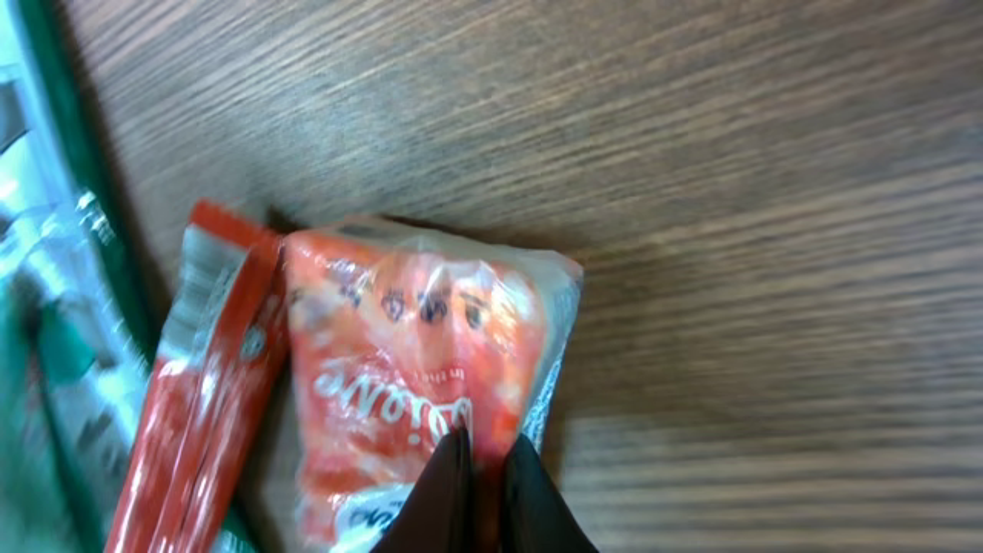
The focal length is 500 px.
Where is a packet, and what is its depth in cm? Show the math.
Location: (223, 338)
Endpoints: (152, 375), (264, 403)
Size in pixels = √((264 - 152)² + (403 - 375)²) = 115 px
Real size ≈ 2.8 cm
Distance = focal length × real size / size in pixels = 500 × 2.8 / 115 = 12.2 cm
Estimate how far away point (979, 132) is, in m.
0.074
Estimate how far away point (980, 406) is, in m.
0.081
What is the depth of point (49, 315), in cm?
14.4
